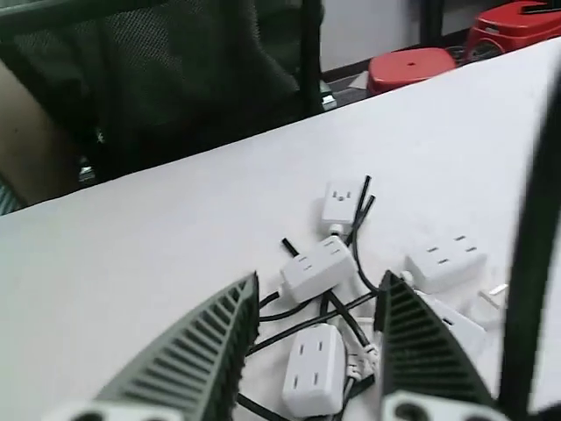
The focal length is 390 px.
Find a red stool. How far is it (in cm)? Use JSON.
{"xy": [412, 66], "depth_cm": 135.6}
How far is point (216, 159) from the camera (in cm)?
42.3
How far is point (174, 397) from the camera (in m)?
0.080
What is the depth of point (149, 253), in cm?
33.7
